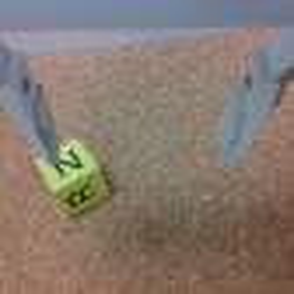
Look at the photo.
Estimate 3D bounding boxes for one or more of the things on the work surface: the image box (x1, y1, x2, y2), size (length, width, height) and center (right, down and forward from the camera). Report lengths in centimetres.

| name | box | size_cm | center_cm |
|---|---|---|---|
| yellow letter cube | [35, 140, 108, 217] | [3.4, 3.3, 3.6] | [-5.1, 2.4, 26.2] |

